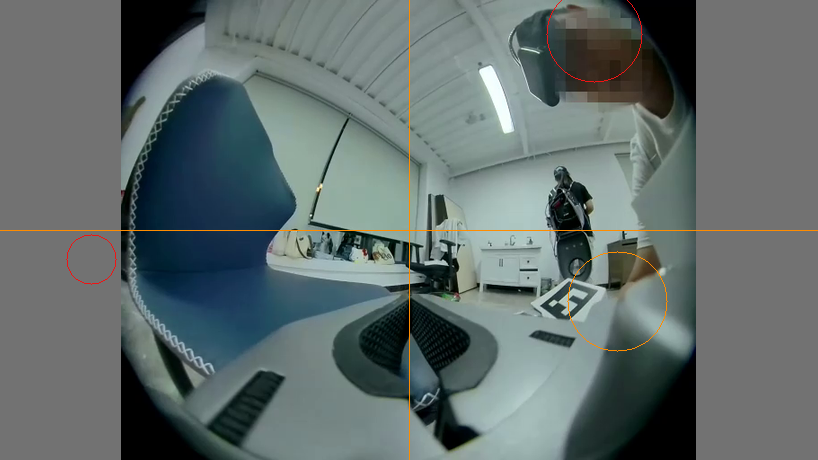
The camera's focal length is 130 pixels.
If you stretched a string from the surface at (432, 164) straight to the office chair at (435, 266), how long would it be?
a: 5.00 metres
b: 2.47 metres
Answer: b: 2.47 metres
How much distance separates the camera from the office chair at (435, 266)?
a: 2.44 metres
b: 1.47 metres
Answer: b: 1.47 metres
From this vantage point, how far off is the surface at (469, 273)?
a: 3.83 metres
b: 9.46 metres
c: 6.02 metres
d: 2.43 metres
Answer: d: 2.43 metres
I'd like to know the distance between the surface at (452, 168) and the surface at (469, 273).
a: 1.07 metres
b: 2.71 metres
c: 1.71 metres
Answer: b: 2.71 metres
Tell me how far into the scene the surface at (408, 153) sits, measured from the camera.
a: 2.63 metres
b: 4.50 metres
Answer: a: 2.63 metres
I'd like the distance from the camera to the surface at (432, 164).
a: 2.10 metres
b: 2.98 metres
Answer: b: 2.98 metres
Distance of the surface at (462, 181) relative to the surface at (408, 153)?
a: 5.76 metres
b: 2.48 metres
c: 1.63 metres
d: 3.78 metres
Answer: c: 1.63 metres
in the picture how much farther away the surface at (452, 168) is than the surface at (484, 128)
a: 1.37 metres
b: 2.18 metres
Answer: a: 1.37 metres
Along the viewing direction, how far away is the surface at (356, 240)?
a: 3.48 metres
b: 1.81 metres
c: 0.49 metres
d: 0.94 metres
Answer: b: 1.81 metres
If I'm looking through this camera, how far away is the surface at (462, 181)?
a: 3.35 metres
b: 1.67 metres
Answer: a: 3.35 metres
